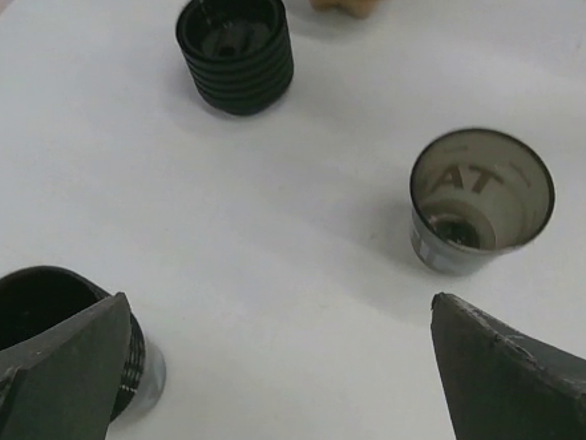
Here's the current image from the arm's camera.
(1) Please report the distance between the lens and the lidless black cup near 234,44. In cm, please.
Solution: 42.1
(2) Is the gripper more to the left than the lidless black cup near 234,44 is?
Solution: No.
